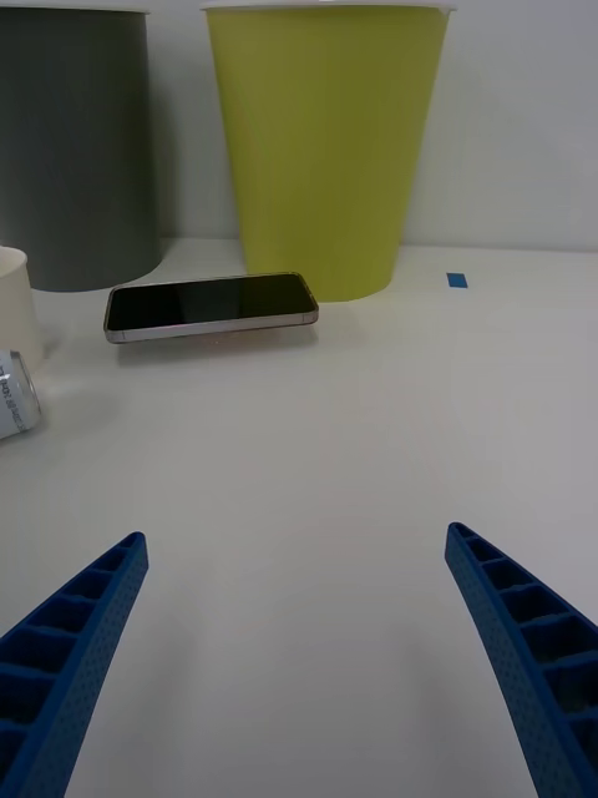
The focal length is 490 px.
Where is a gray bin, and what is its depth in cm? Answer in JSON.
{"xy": [77, 162], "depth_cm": 42.6}
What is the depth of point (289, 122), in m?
0.376
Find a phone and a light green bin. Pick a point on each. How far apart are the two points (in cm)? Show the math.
Phone: pixel (127, 314), depth ≈ 37.2 cm
Light green bin: pixel (324, 131), depth ≈ 37.7 cm
Difference in the image plane ≈ 20.8 cm
Depth difference = 37.7 - 37.2 = 0.5 cm
Distance = sqrt(difference in the image plane^2 + depth difference^2) = sqrt(20.8^2 + 0.5^2) = 20.8 cm
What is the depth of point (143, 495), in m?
0.276
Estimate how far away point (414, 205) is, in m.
0.580
